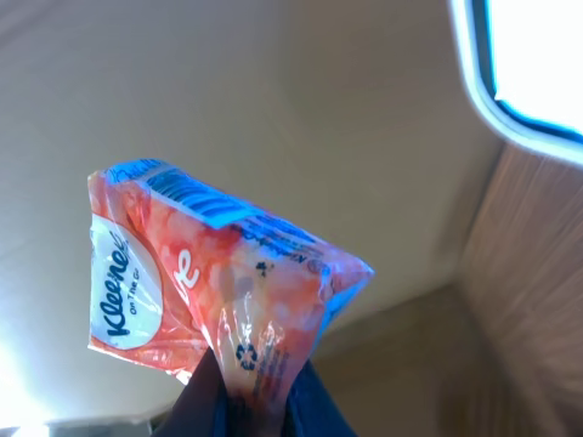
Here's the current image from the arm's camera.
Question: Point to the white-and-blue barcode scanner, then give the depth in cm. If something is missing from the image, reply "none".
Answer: none

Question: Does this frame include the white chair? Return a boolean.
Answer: False

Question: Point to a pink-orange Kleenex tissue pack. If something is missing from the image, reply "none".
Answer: (203, 273)

